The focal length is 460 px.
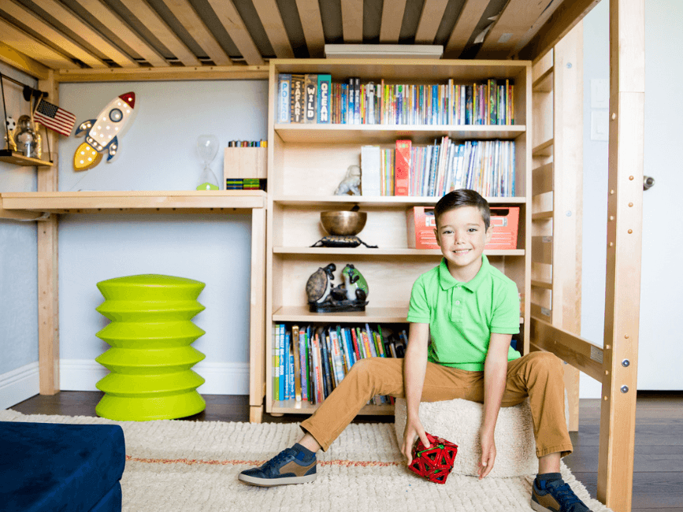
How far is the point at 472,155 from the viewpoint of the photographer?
207 cm

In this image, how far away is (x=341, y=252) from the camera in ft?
6.57

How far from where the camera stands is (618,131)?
4.13ft

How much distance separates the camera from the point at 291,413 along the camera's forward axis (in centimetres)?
205

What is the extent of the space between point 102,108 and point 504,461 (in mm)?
2390

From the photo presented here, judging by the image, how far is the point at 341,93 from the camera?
2055 millimetres

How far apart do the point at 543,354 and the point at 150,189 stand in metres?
1.95

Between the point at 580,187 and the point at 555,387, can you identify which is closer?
the point at 555,387

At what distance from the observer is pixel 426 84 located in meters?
2.17

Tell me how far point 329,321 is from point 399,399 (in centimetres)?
56

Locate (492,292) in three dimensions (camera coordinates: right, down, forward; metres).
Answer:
(0.48, 0.12, 1.48)

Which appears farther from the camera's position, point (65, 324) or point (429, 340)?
point (65, 324)

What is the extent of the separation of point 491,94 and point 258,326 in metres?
1.43

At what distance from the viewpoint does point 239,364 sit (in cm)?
233

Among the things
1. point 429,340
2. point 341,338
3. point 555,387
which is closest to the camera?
point 555,387

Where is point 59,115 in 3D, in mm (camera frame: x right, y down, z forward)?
(-1336, -666, 2172)

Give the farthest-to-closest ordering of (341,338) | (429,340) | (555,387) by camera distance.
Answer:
(341,338)
(429,340)
(555,387)

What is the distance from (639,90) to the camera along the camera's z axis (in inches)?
49.3

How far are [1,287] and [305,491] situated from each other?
1667 mm

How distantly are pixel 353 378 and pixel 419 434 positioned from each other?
259mm

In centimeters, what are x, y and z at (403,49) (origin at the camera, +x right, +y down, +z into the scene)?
(26, -87, 196)

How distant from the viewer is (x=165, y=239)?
2.34m

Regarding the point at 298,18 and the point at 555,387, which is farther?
the point at 298,18
